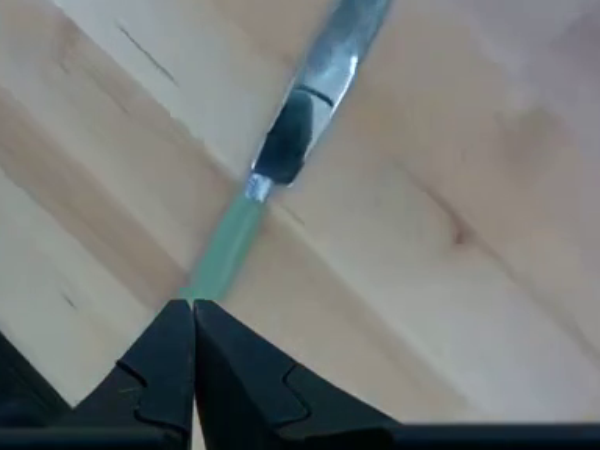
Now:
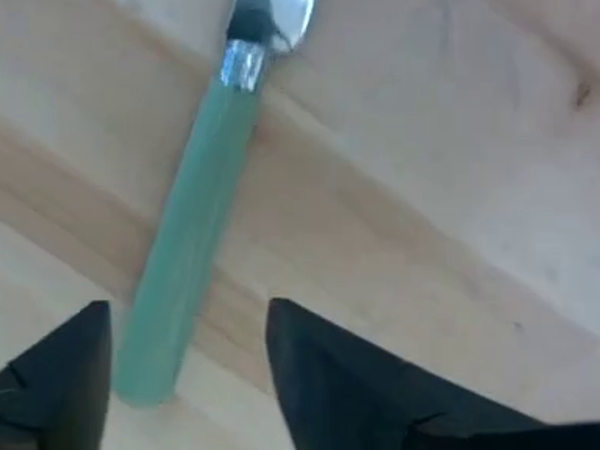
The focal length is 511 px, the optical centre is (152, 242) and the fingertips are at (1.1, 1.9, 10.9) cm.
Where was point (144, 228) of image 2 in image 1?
[182, 274]
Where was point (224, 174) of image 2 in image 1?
[237, 249]
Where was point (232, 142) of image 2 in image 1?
[245, 231]
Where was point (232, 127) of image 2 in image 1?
[247, 222]
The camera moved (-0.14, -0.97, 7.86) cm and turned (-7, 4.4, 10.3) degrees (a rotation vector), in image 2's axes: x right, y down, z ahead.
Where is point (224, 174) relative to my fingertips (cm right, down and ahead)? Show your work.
Same point in image 1: (237, 249)
Lens distortion: small
Without the rotation = (237, 249) rotated by (7, -4.4, -10.3) degrees = (192, 175)
Parallax in x = 192 - 224 = -32 px
Pixels from centre = 192 - 152 = 40 px
Depth = (focal length × move right - pixels from centre × move ahead) / parallax = (511 × (-0.14) - 40 × 7.86) / (-32) = (-71.54 - 314.4) / (-32) = -385.94 / (-32) = 12.1 cm
Right of the camera = (x - centre x) × depth / focal length = (224 - 152) × 12.1 / 511 = 1.7 cm
Down from the camera = (y - centre y) × depth / focal length = (174 - 242) × 12.1 / 511 = -1.6 cm
From the fingertips = (right, down, depth) - fingertips = (1.7, -1.6, 12.1) - (1.1, 1.9, 10.9) = (0.6, -3.5, 1.2) cm
Would closing now pinch that exact spot? no
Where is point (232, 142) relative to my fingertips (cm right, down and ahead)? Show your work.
Same point in image 1: (245, 231)
Lens distortion: small
Without the rotation = (245, 231) rotated by (7, -4.4, -10.3) degrees = (197, 156)
Parallax in x = 197 - 232 = -35 px
Pixels from centre = 197 - 152 = 45 px
Depth = (focal length × move right - pixels from centre × move ahead) / parallax = (511 × (-0.14) - 45 × 7.86) / (-35) = (-71.54 - 353.7) / (-35) = -425.24 / (-35) = 12.1 cm
Right of the camera = (x - centre x) × depth / focal length = (232 - 152) × 12.1 / 511 = 1.9 cm
Down from the camera = (y - centre y) × depth / focal length = (142 - 242) × 12.1 / 511 = -2.4 cm
From the fingertips = (right, down, depth) - fingertips = (1.9, -2.4, 12.1) - (1.1, 1.9, 10.9) = (0.8, -4.3, 1.2) cm
Would closing now pinch that exact spot? no
